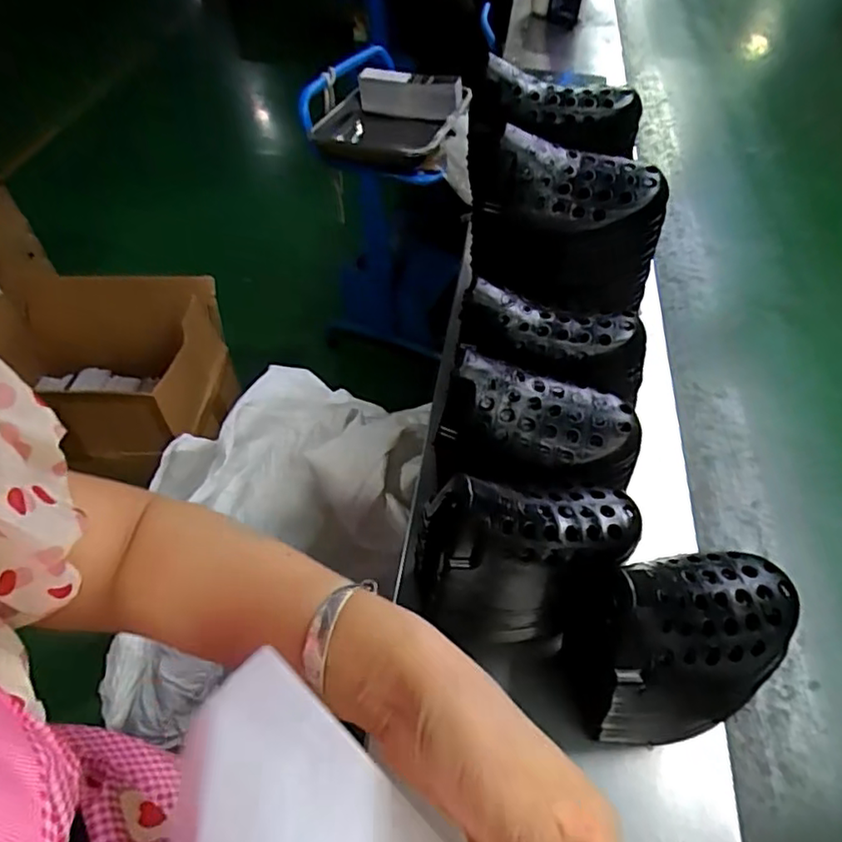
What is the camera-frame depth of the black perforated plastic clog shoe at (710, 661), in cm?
38.5
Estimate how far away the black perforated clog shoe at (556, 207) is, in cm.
53.6
